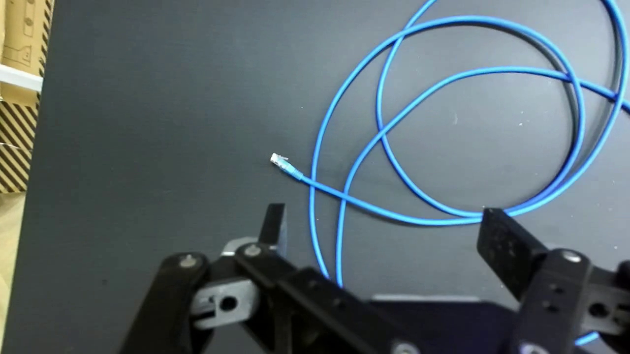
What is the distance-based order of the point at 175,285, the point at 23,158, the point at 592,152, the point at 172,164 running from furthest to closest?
1. the point at 23,158
2. the point at 172,164
3. the point at 592,152
4. the point at 175,285

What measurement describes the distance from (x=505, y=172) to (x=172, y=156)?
1.241 ft

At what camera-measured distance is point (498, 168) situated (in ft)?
1.270

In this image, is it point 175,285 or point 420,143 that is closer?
point 175,285

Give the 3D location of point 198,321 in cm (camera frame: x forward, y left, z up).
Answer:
(10.4, 3.4, -4.1)

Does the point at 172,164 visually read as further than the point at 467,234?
Yes

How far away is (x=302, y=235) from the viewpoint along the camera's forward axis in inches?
16.35

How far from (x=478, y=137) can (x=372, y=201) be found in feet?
0.436

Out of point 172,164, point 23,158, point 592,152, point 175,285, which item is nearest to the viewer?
point 175,285

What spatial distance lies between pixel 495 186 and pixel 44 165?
540 millimetres

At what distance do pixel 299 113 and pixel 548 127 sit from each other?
26.6 centimetres

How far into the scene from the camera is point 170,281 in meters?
0.099

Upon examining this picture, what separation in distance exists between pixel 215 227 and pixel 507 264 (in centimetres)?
35.0

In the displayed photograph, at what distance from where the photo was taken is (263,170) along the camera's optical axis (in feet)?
1.378

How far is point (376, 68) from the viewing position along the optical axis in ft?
1.321

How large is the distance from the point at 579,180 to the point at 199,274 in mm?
413

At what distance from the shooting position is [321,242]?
41.3cm

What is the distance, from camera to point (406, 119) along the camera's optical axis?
39.9 cm

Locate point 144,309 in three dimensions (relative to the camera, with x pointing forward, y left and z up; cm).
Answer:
(8.8, 4.2, -3.2)

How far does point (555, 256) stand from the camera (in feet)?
0.380

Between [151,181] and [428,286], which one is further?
[151,181]

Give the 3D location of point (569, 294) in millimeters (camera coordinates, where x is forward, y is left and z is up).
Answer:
(90, -63, -29)

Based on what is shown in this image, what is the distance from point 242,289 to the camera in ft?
0.369
